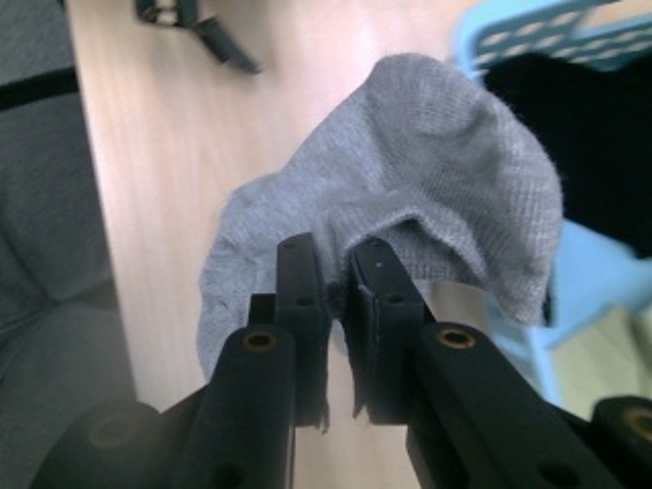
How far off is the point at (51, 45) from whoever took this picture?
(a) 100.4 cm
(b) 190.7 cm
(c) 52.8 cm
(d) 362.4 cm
a
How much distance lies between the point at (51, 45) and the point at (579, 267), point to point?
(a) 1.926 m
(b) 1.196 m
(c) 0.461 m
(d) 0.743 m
b
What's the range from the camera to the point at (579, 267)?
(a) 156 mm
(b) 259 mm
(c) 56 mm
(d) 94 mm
b
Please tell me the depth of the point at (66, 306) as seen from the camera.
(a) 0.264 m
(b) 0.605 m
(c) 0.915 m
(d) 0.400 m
d
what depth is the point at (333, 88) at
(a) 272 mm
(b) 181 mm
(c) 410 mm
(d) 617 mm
a
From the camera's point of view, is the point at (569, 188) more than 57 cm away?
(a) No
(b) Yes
a
